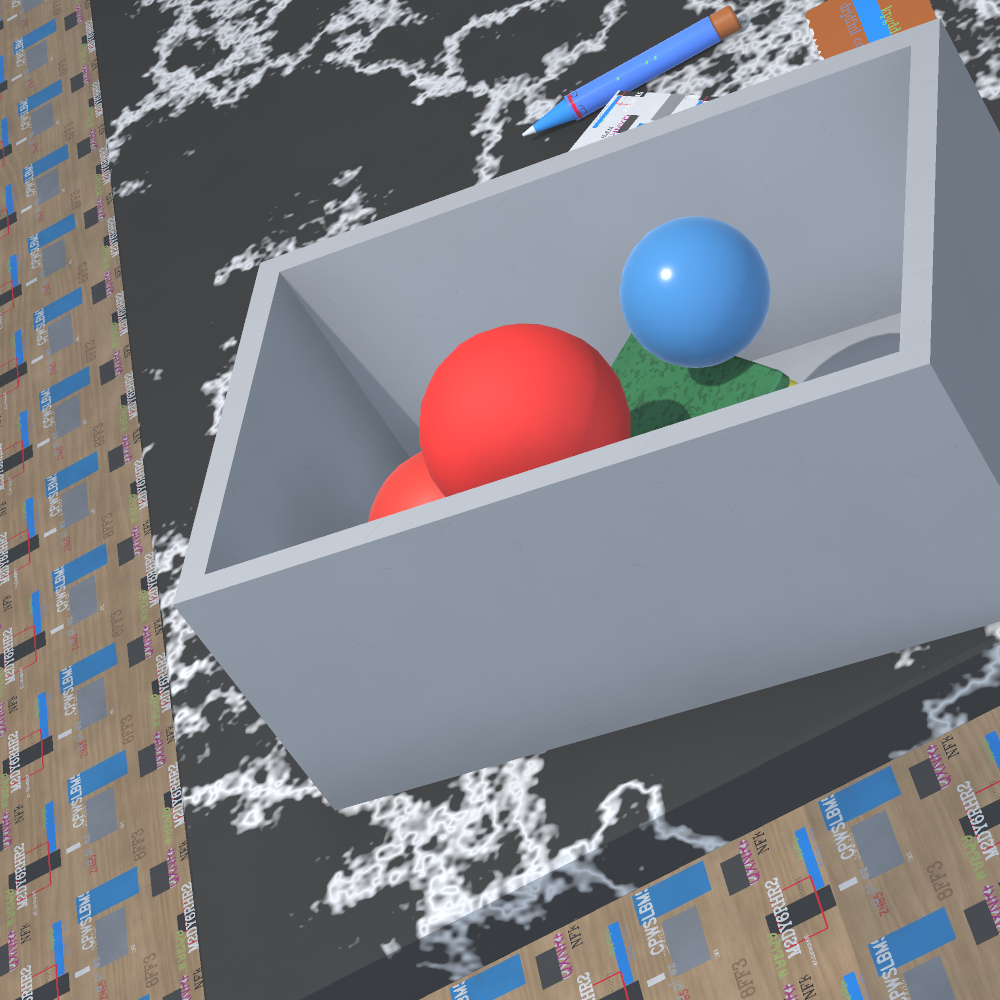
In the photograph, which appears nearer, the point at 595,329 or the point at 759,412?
the point at 759,412

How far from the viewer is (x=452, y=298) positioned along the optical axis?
1397 mm

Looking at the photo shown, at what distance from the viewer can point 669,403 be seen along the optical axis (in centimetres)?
132.0

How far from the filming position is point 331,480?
1.385 metres

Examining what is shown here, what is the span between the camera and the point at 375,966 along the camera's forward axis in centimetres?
126.3

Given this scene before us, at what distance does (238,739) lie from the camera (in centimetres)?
139.5

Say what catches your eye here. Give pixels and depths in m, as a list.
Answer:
- ball (695, 292): 1.268 m

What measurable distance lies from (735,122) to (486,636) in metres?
0.226

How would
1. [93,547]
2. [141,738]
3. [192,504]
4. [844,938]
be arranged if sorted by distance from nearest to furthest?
[192,504], [844,938], [141,738], [93,547]

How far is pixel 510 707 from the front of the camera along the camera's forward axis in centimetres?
128.2

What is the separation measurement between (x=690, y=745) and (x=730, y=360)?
0.492 feet

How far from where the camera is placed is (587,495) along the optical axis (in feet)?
3.952

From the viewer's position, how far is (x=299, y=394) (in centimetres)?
138.1

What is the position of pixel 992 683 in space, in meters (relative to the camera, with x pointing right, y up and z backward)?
(0.176, -0.065, -1.229)

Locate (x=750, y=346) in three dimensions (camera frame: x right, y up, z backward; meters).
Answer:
(0.101, 0.062, -1.397)

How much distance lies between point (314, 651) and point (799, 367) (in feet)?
0.801

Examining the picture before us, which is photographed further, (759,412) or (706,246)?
(706,246)

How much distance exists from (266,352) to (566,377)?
0.163m
